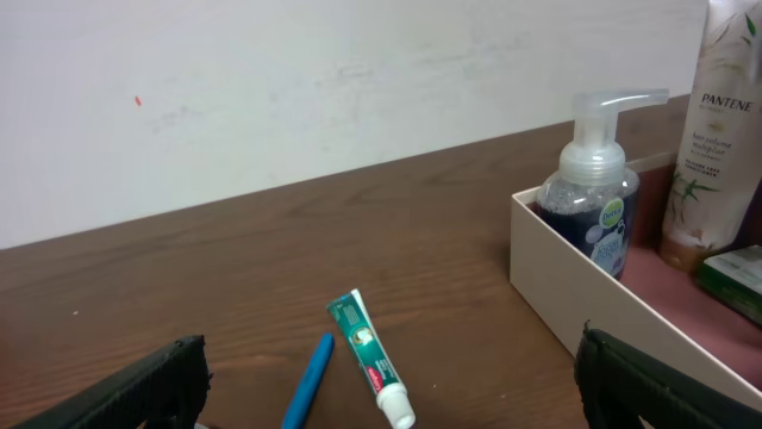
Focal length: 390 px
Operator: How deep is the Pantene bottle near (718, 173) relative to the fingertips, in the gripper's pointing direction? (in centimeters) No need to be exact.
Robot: 19 centimeters or so.
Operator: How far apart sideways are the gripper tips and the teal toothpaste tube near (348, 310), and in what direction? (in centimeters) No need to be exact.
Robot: 3 centimeters left, more or less.
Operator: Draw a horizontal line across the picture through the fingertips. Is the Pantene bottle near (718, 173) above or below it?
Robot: The Pantene bottle near (718, 173) appears above the fingertips in the picture.
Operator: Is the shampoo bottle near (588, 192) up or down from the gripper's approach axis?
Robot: Move down.
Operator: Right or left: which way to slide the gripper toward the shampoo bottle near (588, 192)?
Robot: Hmm, right.
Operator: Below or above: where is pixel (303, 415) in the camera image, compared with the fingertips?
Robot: Pixel (303, 415) appears below the fingertips in the camera image.
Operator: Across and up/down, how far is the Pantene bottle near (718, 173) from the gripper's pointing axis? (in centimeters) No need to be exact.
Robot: It's 24 centimeters right and 2 centimeters down.
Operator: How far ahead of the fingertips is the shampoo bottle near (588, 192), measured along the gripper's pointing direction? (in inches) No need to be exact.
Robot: 7 inches.
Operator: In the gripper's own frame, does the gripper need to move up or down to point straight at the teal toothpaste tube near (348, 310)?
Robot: Move down.
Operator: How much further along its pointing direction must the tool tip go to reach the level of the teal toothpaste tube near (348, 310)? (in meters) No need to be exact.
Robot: 0.20 meters.
